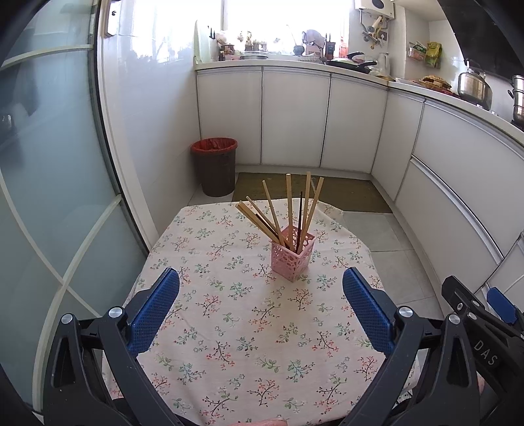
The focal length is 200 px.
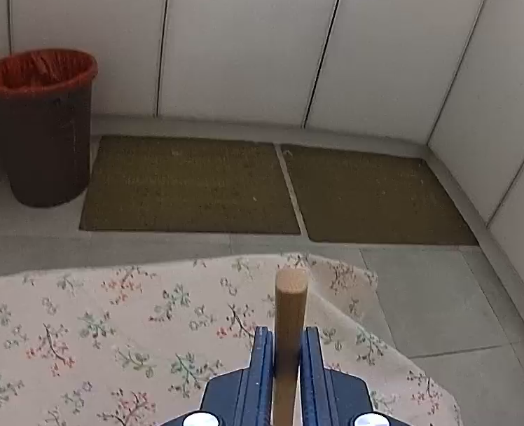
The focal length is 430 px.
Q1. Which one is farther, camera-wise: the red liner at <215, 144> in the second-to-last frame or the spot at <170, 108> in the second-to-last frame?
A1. red liner at <215, 144> in the second-to-last frame

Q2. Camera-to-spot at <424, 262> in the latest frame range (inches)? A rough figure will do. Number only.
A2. 39

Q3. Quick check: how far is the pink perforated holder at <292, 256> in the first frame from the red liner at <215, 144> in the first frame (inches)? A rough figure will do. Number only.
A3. 40

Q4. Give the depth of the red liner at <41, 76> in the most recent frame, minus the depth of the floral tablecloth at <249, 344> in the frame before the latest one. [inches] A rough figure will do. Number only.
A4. 22

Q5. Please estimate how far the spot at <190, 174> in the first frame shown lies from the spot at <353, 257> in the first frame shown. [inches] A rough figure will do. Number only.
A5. 39

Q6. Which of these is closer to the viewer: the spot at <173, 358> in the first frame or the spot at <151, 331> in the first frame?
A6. spot at <151, 331> in the first frame

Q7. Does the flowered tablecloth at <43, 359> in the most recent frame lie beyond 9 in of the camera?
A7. Yes.

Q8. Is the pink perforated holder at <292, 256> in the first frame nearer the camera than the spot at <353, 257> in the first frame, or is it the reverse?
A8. pink perforated holder at <292, 256> in the first frame

